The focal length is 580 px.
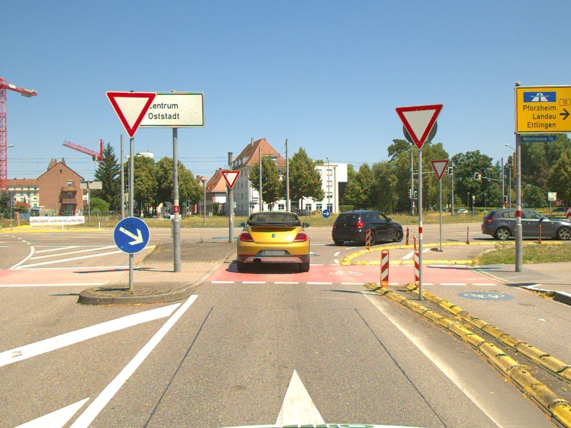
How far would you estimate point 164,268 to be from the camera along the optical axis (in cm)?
1517

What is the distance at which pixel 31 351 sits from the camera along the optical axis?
250 inches

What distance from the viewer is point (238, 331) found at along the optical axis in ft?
23.9

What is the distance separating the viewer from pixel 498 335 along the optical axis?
7.04 meters

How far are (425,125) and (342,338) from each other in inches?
177

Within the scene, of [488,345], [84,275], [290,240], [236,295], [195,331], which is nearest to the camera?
[488,345]

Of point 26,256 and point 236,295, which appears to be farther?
point 26,256

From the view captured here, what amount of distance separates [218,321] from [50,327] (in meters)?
2.21

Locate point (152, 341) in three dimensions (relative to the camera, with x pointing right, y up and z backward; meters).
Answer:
(-1.50, -1.38, -6.59)

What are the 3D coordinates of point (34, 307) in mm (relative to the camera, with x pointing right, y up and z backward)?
(-4036, -1444, -9368)

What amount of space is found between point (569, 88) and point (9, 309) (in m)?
13.1

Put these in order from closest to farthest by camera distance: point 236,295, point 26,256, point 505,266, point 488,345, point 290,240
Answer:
point 488,345
point 236,295
point 290,240
point 505,266
point 26,256

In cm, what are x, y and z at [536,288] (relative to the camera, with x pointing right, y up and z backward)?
(495, -141, -1129)

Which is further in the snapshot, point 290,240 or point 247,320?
point 290,240

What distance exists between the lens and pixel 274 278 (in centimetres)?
1281

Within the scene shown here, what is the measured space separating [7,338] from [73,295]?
3.70m

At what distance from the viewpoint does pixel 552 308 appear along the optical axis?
30.2 ft

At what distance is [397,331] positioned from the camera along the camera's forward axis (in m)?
7.38

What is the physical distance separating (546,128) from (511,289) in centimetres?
480

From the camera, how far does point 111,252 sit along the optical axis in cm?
2259

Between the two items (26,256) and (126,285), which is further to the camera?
(26,256)

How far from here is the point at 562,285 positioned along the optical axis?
446 inches

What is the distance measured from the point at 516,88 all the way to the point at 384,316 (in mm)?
8019
